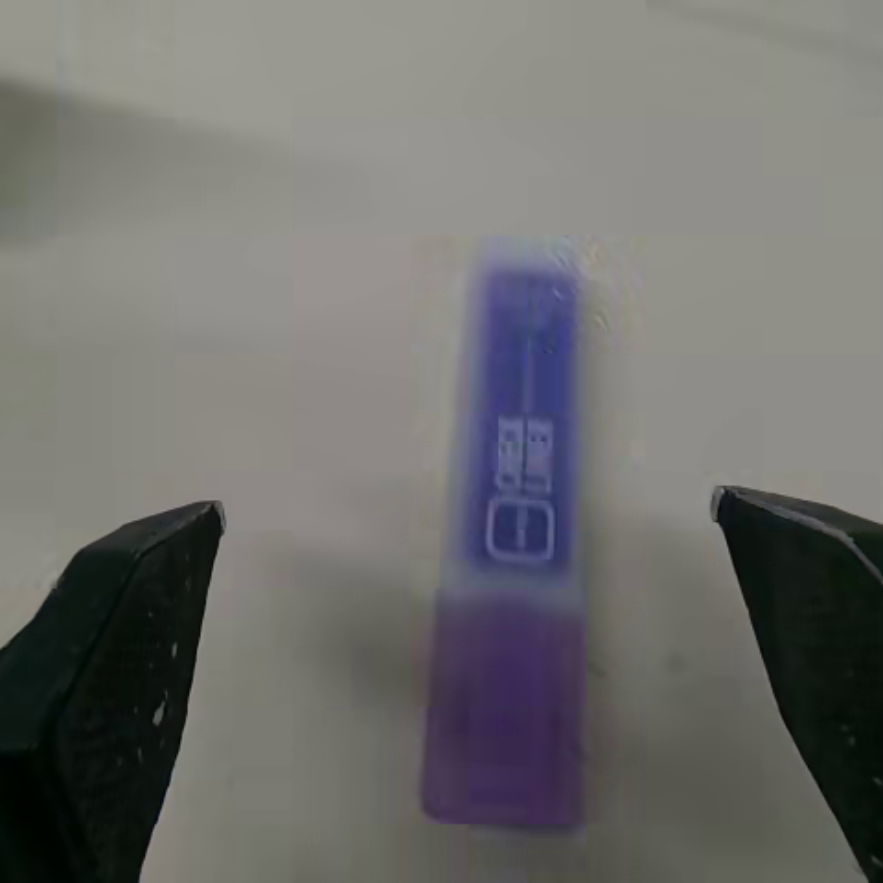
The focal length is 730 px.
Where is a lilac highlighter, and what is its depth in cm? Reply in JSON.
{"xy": [519, 628], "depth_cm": 12.6}
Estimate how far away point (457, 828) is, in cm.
11.3
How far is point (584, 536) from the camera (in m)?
0.134
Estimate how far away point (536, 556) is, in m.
0.132
